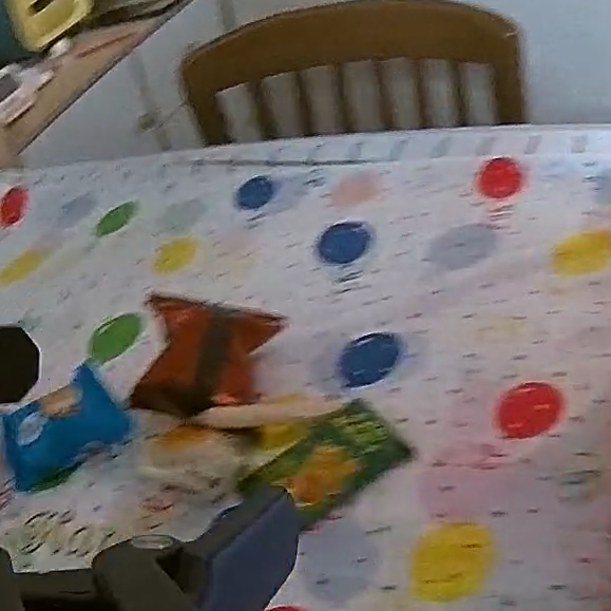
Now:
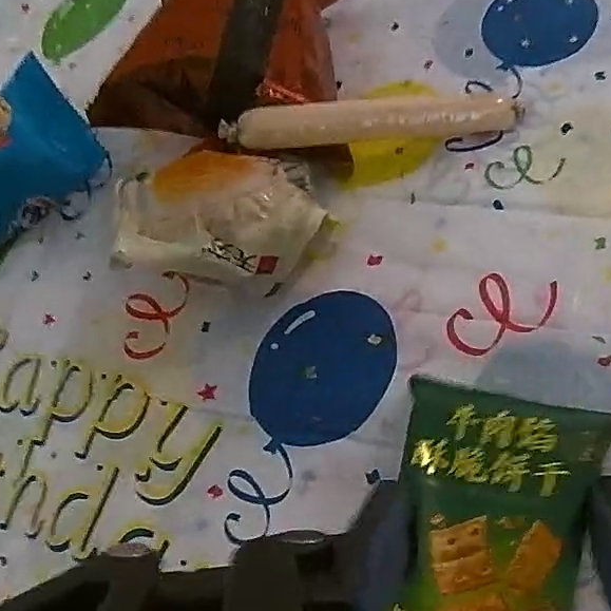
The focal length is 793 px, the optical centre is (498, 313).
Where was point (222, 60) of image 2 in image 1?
[195, 381]
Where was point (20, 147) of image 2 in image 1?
[84, 414]
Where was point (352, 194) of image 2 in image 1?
[262, 451]
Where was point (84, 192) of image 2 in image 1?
[121, 443]
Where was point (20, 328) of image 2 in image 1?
[81, 511]
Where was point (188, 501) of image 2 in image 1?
hidden
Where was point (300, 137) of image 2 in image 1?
[235, 422]
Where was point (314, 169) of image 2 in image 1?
[243, 439]
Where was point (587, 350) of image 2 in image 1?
[363, 528]
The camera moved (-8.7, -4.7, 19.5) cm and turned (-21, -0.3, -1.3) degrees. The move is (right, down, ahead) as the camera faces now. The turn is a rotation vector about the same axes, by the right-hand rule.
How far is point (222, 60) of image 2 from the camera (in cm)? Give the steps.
Match in image 1: (195, 381)
Lens distortion: too large to triangulate
Depth by eye ≈ 20.3 cm
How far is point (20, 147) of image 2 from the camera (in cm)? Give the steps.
Match in image 1: (84, 414)
Lens distortion: too large to triangulate
Depth by eye ≈ 21.6 cm
